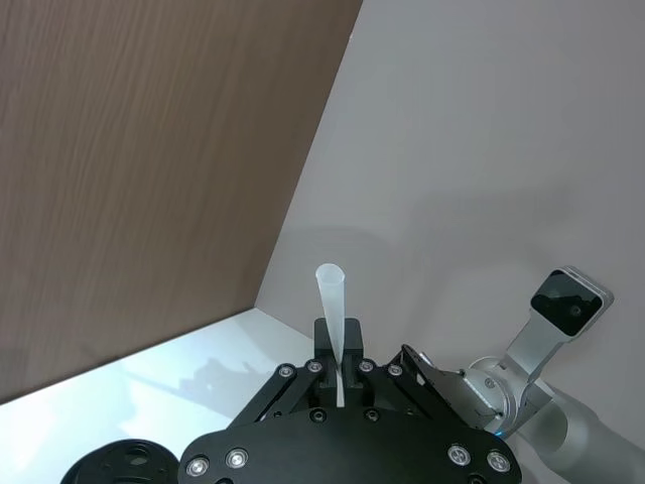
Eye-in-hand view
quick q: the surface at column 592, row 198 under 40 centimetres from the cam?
No.
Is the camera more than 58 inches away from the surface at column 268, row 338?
No.
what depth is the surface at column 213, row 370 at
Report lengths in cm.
Approximately 61.7 centimetres.
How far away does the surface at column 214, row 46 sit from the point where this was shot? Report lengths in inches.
Approximately 18.2 inches.
